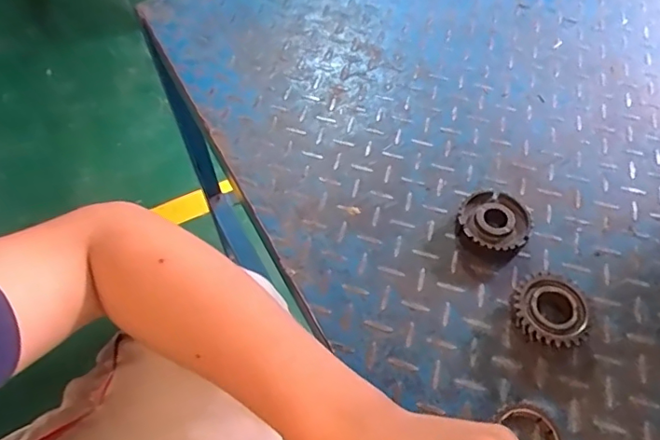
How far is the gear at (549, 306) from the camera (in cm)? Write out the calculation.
Edges: (511, 310), (589, 310)
Physical size ≈ 6.7 cm
Size in the image = 589 - 511 = 78 px
Focal length ≈ 520 px
Distance from the camera = focal length * physical size / size in the image = 520 * 6.7 / 78 = 44.7 cm
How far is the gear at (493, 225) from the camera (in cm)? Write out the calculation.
Edges: (455, 223), (531, 223)
Physical size ≈ 7.5 cm
Size in the image = 531 - 455 = 76 px
Distance from the camera = focal length * physical size / size in the image = 520 * 7.5 / 76 = 51.3 cm
